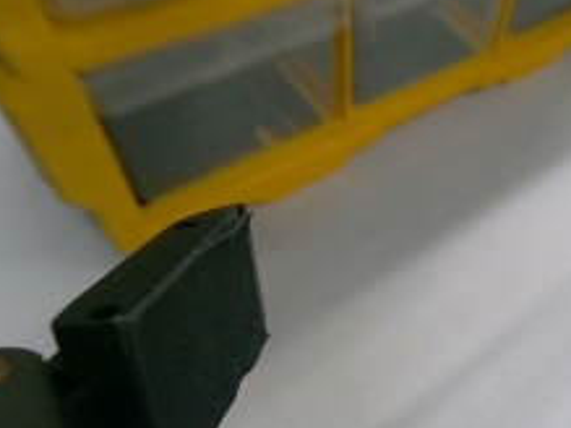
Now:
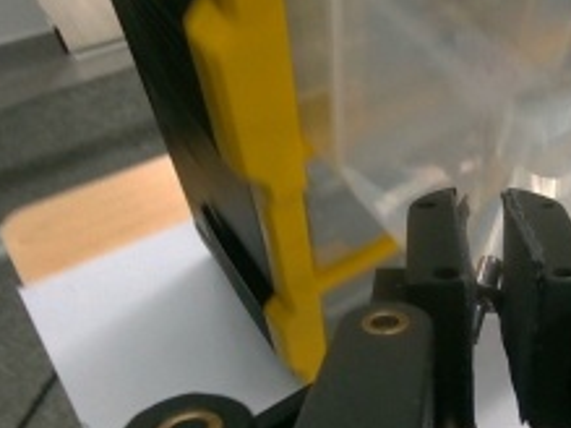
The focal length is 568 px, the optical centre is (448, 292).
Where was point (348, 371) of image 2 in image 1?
on the gripper
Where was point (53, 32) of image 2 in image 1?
out of view
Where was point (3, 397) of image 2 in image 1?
out of view
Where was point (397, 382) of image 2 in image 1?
on the gripper
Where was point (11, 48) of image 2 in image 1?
out of view
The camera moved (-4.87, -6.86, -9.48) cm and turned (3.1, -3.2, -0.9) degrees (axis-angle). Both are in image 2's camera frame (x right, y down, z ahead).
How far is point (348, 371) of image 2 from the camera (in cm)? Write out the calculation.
Same point in image 1: it moves with the camera, so can't triangulate
Estimated depth ~ 7.1 cm
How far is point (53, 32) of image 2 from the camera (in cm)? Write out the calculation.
Same point in image 1: out of view, so can't triangulate
Estimated depth ~ 145.8 cm
